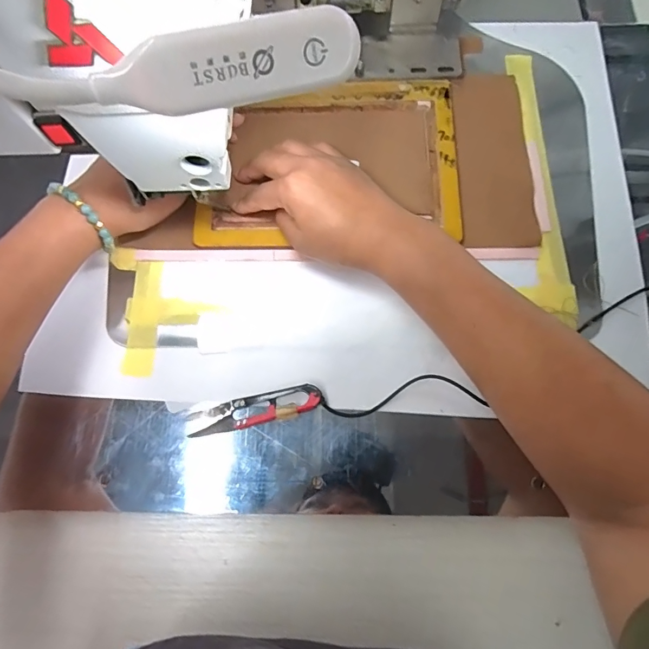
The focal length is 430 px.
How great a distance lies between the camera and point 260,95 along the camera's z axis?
7.10 inches

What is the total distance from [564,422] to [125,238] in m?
0.358

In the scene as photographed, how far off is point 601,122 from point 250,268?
1.137 feet

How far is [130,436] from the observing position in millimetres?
330

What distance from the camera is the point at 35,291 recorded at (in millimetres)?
292

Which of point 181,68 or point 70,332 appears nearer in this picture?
point 181,68

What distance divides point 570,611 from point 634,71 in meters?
0.472

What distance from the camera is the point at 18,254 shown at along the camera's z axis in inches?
11.27

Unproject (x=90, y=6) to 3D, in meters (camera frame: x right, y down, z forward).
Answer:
(-0.092, -0.125, 0.167)

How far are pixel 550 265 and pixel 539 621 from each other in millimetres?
266

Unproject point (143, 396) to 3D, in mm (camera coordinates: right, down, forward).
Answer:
(-144, 57, 340)

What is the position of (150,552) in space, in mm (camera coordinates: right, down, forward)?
(-128, 168, 314)

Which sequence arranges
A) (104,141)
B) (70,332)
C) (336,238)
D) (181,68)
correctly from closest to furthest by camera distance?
1. (181,68)
2. (104,141)
3. (336,238)
4. (70,332)

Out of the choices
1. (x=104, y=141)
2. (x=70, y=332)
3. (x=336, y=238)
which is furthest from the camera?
(x=70, y=332)

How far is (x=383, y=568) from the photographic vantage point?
0.313 meters

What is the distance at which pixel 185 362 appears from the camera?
0.345 meters

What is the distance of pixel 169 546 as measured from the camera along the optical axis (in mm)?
315

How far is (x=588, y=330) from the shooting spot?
33.8cm

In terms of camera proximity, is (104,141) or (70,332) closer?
(104,141)

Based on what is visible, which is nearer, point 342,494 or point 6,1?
point 6,1

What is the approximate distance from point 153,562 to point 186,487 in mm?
58

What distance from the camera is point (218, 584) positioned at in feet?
1.024
